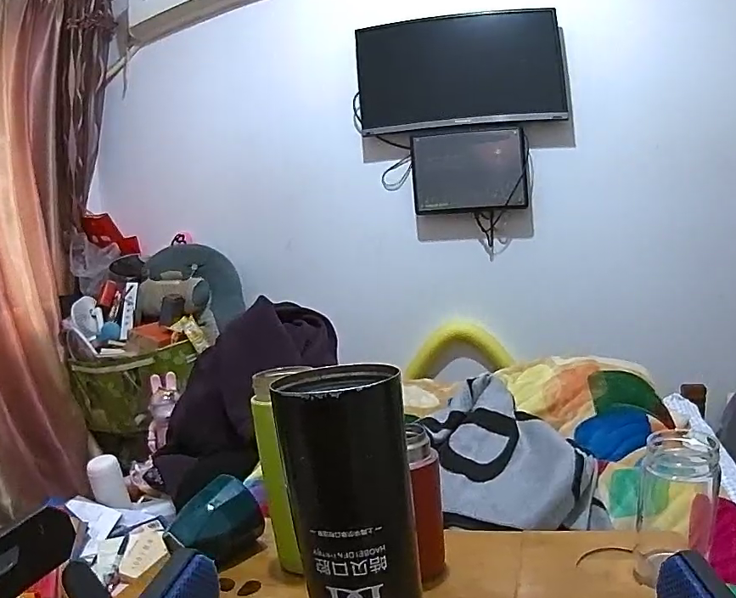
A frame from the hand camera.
depth from camera for the dark teal cup Roughly 45 centimeters
camera to point (320, 360) longer than camera to point (30, 406)? Yes or no? No
